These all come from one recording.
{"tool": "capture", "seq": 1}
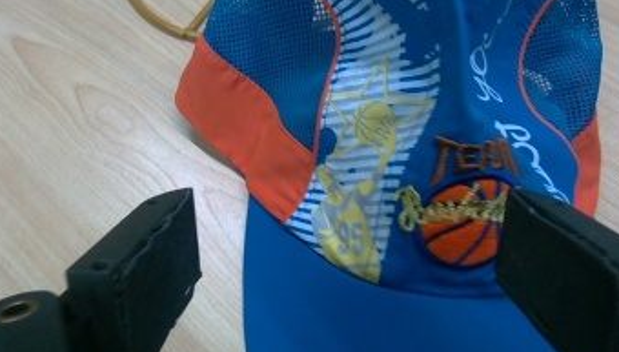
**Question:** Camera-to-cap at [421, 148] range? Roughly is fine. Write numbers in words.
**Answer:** Twelve centimetres

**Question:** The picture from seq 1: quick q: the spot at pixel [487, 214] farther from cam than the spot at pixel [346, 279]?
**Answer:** No

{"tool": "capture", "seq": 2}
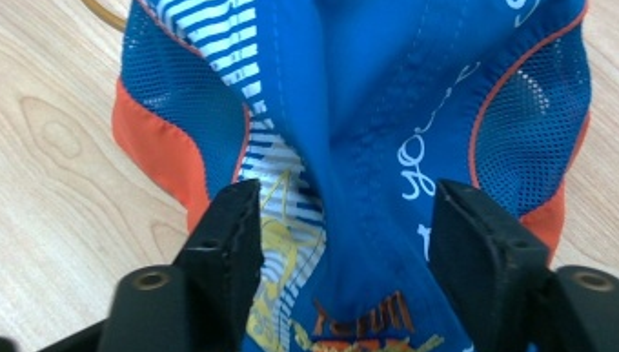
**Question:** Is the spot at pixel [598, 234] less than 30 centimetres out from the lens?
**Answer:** Yes

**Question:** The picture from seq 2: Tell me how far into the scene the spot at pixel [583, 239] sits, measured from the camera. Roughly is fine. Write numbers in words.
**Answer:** Eighteen centimetres

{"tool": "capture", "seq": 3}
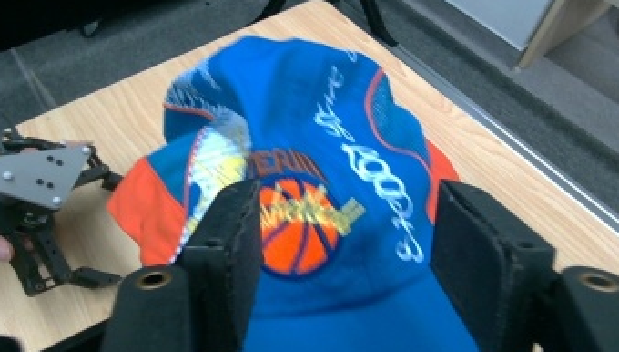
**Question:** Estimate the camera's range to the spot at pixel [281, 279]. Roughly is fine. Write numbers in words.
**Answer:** Thirteen centimetres

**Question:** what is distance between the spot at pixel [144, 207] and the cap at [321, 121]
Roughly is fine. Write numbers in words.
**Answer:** Ten centimetres

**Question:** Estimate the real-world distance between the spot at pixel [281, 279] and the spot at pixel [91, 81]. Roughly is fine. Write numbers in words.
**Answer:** One hundred fifty-three centimetres

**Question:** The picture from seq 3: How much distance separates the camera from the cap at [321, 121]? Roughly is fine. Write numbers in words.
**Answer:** Eighteen centimetres

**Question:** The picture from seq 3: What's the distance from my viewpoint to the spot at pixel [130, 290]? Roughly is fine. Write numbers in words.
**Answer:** Six centimetres

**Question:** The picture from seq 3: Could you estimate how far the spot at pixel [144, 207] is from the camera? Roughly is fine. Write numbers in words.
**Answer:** Twenty-one centimetres

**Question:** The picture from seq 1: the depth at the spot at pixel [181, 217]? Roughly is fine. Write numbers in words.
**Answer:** Nine centimetres

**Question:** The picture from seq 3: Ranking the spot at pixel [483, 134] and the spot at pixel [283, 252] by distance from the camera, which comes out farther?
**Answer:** The spot at pixel [483, 134]

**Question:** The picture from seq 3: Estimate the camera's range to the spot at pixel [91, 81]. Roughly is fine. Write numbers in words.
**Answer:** One hundred forty centimetres

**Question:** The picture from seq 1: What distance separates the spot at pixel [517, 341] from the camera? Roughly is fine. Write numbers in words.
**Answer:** Fourteen centimetres

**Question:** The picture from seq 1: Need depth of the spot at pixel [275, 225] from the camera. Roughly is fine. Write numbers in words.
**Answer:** Seventeen centimetres

